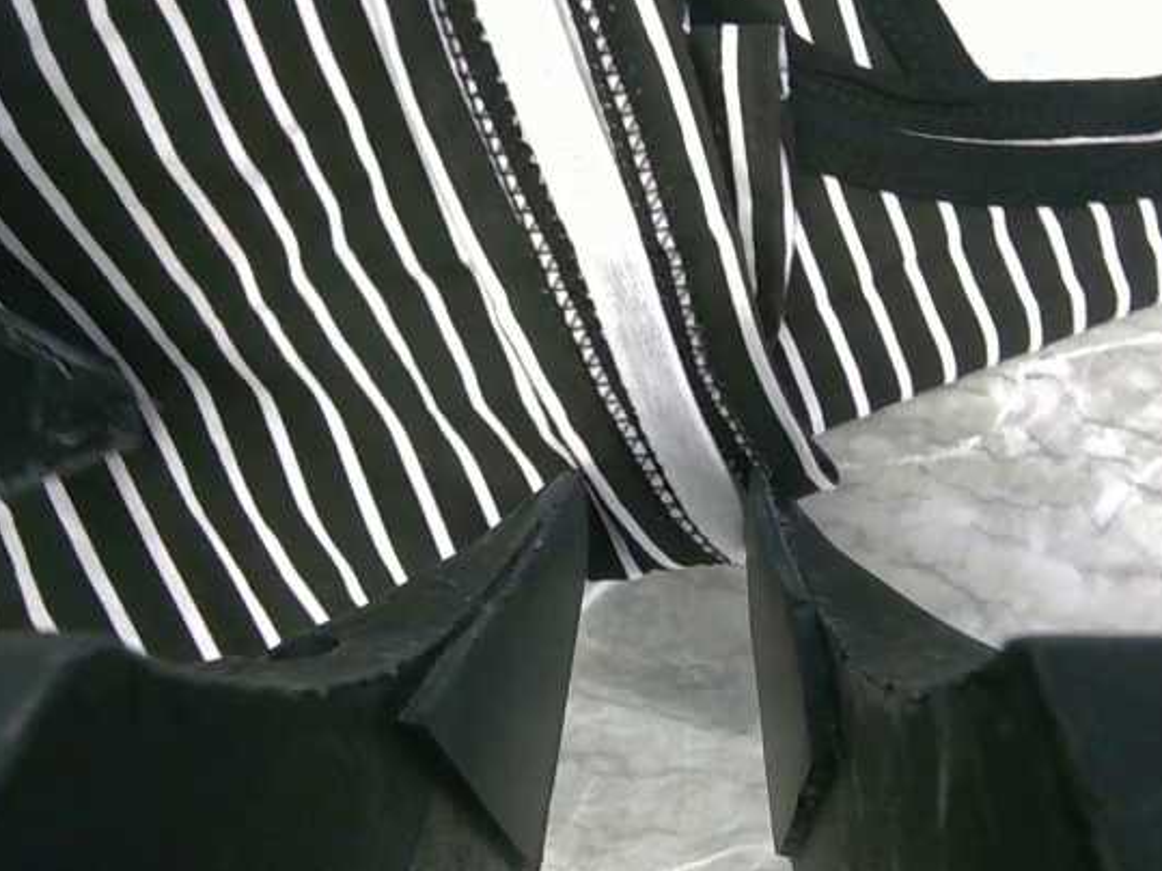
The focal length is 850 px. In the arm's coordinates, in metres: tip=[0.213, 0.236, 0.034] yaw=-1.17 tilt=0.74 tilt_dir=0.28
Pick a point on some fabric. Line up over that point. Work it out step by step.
Fabric: pixel (440, 192)
Where the gripper would land: (660, 483)
Offset right in the picture ~ -0.039 m
Offset up in the picture ~ 0.054 m
Picture right, in the arm's axes = (cos(yaw), sin(yaw)) = (cos(-1.17), sin(-1.17)) = (0.390, -0.921)
Picture up, in the arm's axes = (-sin(yaw), cos(yaw)) = (0.921, 0.390)
Move = offset right * picture right + offset up * picture up = -0.039 * (0.390, -0.921) + 0.054 * (0.921, 0.390) = (0.035, 0.057) m
Target = tip + move = (0.213, 0.236) + (0.035, 0.057) = (0.248, 0.293) m
Distance to move = sqrt(0.035**2 + 0.057**2) = 0.067 m
Already lined up (within 0.02 m)? 0.067 >= 0.02, so no
